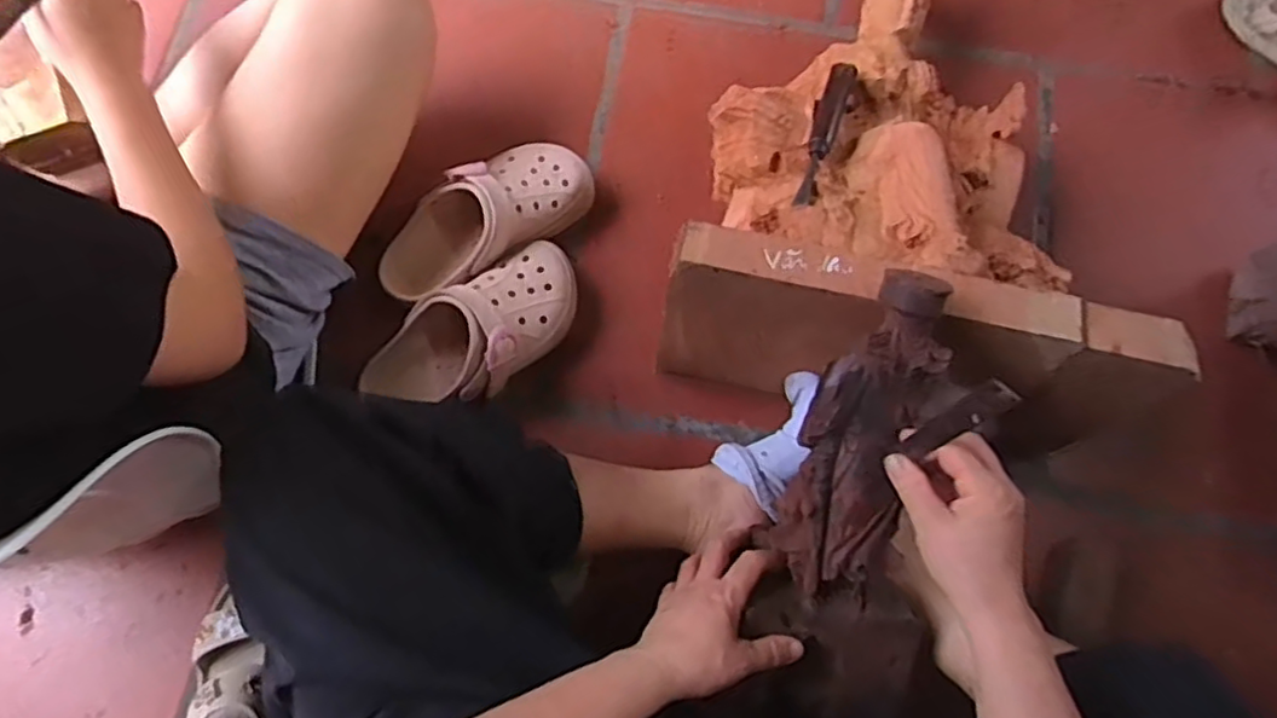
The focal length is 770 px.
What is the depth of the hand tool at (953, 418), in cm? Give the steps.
Edges: (908, 457), (1008, 387)
Actual size parallel to the image plane ≈ 8.0 cm
Apparent size = √((1008 − 908)² + (457 − 387)²) = 122 px
Distance = focal length × actual size / apparent size = 770 × 8.0 / 122 = 50.5 cm
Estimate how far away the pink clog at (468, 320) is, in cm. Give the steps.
Edges: (359, 391), (576, 279)
Actual size parallel to the image plane ≈ 24.6 cm
Apparent size = √((576 − 359)² + (391 − 279)²) = 244 px
Distance = focal length × actual size / apparent size = 770 × 24.6 / 244 = 77.6 cm
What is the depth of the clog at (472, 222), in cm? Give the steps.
Edges: (377, 271), (587, 163)
Actual size parallel to the image plane ≈ 24.9 cm
Apparent size = √((587 − 377)² + (271 − 163)²) = 236 px
Distance = focal length × actual size / apparent size = 770 × 24.9 / 236 = 81.2 cm
